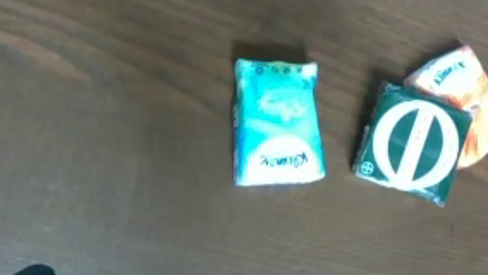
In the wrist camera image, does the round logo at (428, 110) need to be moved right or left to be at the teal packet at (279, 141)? left
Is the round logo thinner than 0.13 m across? Yes
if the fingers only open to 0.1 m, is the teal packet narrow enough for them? Yes
